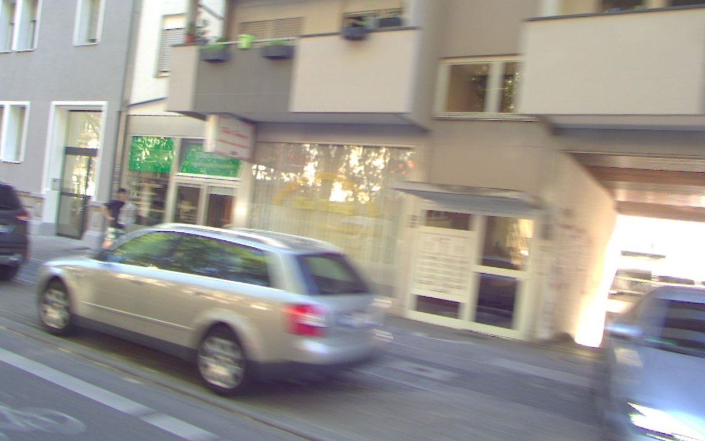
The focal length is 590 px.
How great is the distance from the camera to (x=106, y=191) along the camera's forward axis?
15.7 m

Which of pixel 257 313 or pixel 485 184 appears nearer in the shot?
pixel 257 313

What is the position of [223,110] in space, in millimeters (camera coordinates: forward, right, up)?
(12032, -2633, 2154)

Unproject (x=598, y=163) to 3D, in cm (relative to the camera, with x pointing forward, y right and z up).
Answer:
(1078, 442, 97)

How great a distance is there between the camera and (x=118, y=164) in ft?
51.0

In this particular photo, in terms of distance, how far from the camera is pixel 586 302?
13.8 meters

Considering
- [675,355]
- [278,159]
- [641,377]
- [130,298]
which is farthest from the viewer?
[278,159]

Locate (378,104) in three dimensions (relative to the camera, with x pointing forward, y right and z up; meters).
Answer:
(10.23, 0.44, 1.92)

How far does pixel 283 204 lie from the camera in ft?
43.0

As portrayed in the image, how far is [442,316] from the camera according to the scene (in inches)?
443

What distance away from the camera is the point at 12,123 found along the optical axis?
1838cm

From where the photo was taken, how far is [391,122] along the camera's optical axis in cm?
1141

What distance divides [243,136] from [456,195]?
223 inches

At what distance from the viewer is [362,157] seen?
12175mm

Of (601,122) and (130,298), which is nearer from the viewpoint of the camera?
(130,298)

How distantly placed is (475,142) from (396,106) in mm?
1824

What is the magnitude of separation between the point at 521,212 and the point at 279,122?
18.3ft

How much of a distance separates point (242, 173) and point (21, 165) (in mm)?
8573

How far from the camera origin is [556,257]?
10.4 meters

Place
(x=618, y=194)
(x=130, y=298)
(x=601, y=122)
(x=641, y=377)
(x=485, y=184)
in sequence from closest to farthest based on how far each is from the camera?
(x=641, y=377)
(x=130, y=298)
(x=601, y=122)
(x=485, y=184)
(x=618, y=194)

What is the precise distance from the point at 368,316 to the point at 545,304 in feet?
17.7

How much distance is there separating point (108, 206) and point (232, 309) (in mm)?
9635

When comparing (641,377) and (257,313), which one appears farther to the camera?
(257,313)
